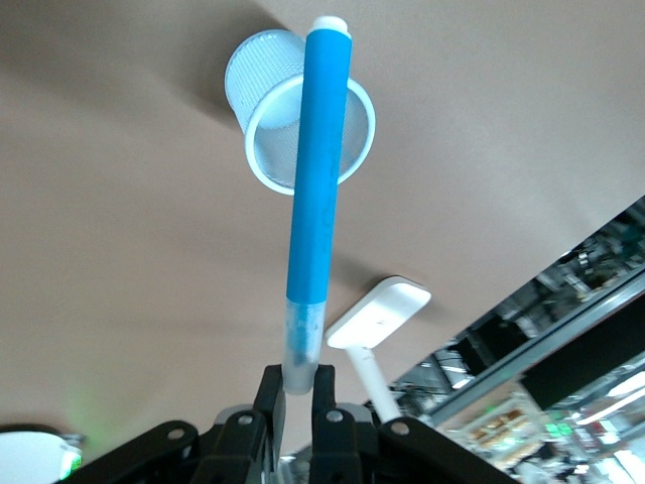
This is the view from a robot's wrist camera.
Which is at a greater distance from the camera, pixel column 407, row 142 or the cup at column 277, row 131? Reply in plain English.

Pixel column 407, row 142 lies farther out.

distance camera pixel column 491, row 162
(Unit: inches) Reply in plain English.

It's 19.0 in away.

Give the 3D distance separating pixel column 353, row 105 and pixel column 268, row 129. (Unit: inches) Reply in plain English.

That's roughly 3.7 in.

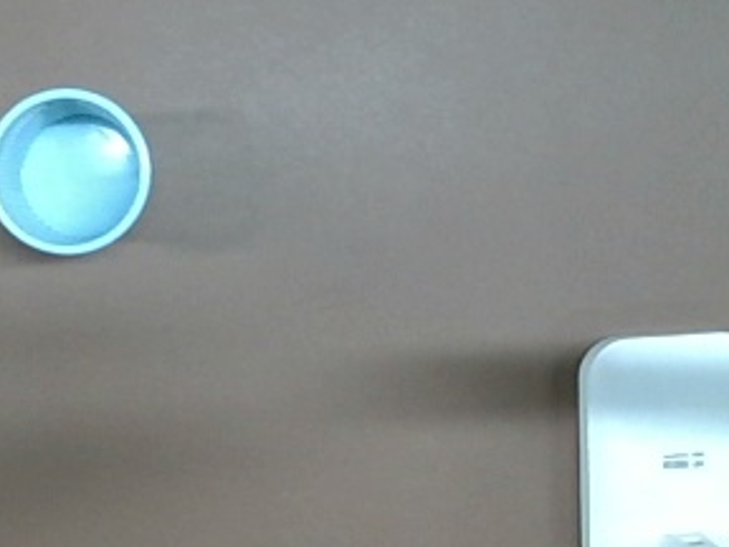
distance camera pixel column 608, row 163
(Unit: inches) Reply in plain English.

It's 26.7 in away.

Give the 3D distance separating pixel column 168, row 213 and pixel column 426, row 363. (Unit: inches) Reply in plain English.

That's roughly 7.8 in.

